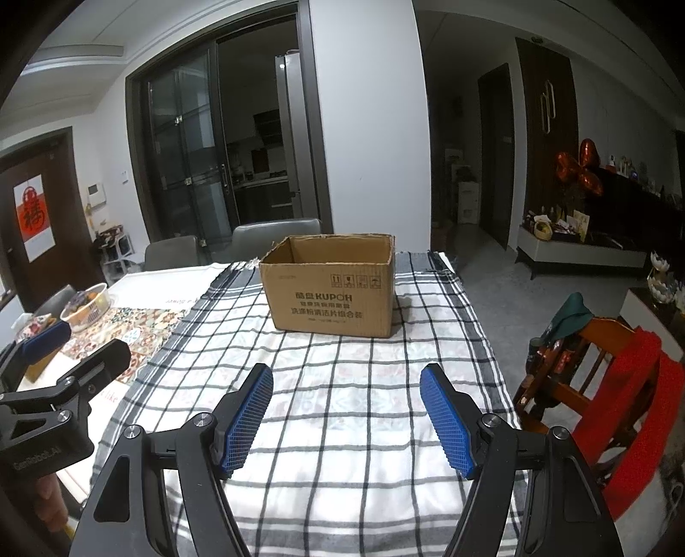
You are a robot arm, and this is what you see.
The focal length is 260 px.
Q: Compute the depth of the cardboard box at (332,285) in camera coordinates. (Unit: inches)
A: Roughly 17.3 inches
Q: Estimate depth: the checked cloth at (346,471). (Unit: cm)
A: Roughly 27.3 centimeters
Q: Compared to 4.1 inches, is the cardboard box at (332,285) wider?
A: Yes
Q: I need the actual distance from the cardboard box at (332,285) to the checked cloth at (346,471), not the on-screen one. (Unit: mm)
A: Roughly 287 millimeters
